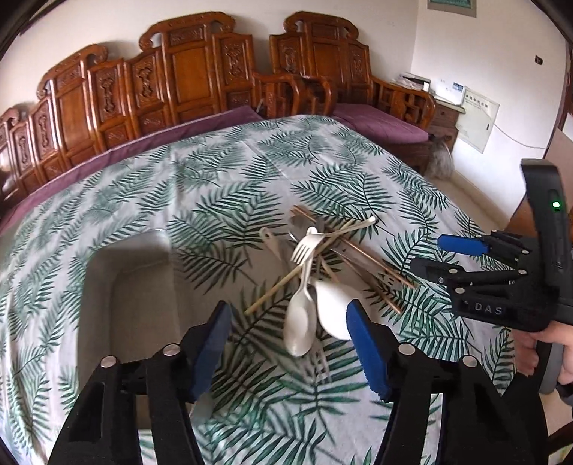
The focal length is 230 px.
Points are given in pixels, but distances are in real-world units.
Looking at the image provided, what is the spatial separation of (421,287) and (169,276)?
0.31 metres

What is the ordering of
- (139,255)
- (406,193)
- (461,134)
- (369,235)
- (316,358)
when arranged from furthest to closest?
(461,134), (406,193), (369,235), (139,255), (316,358)

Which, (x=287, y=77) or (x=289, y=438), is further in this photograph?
(x=287, y=77)

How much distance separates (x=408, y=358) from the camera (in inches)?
2.67

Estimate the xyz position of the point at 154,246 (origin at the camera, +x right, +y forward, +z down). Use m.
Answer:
(-0.159, 0.245, 0.014)

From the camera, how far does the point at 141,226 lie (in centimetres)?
31.9

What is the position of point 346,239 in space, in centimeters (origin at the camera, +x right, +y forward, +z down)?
(7.9, 29.8, 0.9)

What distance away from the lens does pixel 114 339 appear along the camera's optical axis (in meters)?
0.19

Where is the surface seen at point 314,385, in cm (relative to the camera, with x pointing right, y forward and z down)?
(2.5, 17.4, 13.8)

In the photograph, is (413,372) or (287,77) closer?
(413,372)

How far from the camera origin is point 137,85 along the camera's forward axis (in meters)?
0.82

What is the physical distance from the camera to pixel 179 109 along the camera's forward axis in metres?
0.99

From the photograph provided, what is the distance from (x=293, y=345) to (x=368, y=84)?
5.420 ft

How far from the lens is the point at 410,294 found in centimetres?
24.1

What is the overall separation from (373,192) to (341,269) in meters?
0.19

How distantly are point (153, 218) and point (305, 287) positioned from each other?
0.884 ft

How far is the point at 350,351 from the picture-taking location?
0.20 meters

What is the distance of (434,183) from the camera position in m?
1.40

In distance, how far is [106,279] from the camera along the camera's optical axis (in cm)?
22.6

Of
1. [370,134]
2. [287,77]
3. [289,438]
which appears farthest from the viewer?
[370,134]

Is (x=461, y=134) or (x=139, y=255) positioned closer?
(x=139, y=255)

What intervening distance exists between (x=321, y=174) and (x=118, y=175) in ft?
1.58

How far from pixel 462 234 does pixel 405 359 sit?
365 mm
